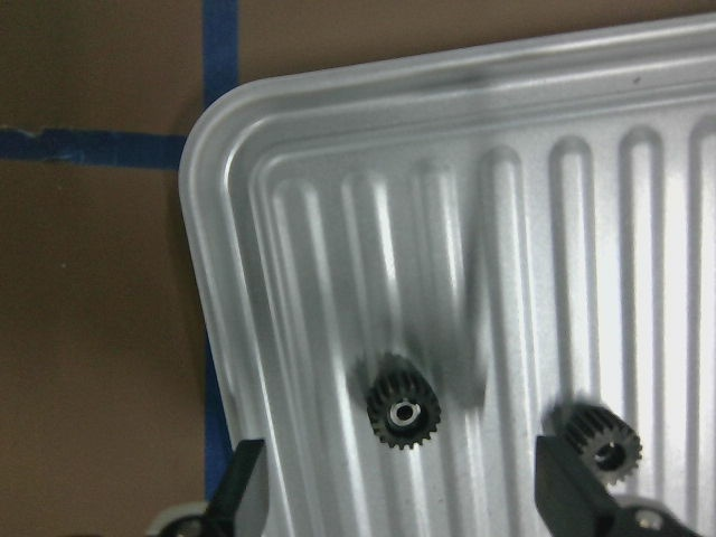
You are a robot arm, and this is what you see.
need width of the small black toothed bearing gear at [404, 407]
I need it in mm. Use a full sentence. Edge to edge, the small black toothed bearing gear at [404, 407] spans 21 millimetres.
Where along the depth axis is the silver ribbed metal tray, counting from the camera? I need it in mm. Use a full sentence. The photo places the silver ribbed metal tray at a depth of 156 millimetres.
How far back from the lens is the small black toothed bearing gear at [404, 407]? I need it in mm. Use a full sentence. Along the camera's viewing axis, the small black toothed bearing gear at [404, 407] is 162 millimetres out.
